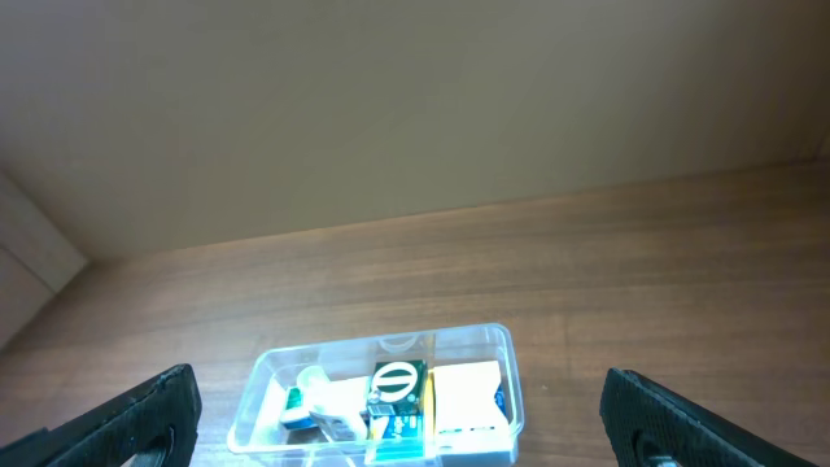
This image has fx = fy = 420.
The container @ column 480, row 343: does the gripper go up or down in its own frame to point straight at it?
Down.
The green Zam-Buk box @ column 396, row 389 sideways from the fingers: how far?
Left by 2.0 cm.
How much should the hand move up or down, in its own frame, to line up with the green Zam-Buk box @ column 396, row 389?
Down by 29.7 cm.
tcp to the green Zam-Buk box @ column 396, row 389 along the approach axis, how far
29.5 cm.
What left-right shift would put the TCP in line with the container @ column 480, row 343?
Right by 8.0 cm.
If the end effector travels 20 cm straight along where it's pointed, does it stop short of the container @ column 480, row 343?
Yes.
